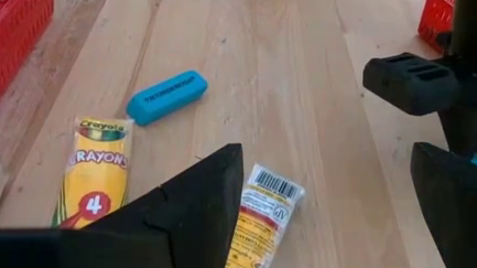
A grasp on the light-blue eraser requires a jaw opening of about 0.9 inches.
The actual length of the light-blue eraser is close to 2.3 inches.
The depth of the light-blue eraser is 10.2 inches.
